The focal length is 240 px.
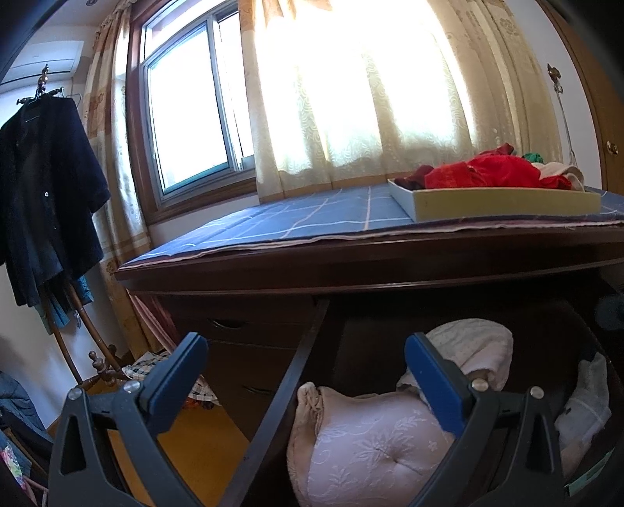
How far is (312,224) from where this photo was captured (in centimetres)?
28.1

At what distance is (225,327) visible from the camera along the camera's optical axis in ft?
1.18

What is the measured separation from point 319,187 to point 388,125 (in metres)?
0.31

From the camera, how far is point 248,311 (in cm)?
32.6

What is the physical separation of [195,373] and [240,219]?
1.474 feet

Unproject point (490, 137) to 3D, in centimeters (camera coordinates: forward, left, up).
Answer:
(49.5, -58.3, 40.9)

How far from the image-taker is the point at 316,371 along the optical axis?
198 mm

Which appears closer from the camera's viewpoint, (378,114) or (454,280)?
(454,280)

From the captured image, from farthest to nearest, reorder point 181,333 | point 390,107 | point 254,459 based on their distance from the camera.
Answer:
point 390,107, point 181,333, point 254,459

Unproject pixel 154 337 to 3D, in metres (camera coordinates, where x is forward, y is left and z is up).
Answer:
(1.208, 0.923, -0.434)

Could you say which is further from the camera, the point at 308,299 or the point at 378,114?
the point at 378,114

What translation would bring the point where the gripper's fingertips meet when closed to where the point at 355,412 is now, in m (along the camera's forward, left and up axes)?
(0.007, -0.034, -0.063)

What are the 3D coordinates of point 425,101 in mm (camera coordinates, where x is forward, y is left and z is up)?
(528, -367, 502)

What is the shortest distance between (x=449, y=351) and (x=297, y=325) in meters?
0.20

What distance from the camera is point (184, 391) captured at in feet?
0.25

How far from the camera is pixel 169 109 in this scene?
3.044 ft

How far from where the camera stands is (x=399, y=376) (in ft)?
0.72

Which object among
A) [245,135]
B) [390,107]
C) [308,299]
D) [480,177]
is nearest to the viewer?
[480,177]

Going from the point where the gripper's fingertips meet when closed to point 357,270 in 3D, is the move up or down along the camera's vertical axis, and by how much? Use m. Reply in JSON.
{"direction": "up", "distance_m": 0.032}

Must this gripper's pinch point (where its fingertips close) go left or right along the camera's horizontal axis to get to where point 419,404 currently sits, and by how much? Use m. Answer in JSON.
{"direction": "right", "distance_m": 0.079}

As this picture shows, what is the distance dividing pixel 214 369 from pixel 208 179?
86.0cm

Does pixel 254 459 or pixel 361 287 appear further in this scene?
pixel 361 287

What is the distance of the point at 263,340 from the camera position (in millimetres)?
344

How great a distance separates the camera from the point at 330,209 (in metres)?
0.37

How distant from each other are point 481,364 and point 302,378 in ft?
0.45

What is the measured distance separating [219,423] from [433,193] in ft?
3.33

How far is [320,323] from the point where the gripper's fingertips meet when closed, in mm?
93
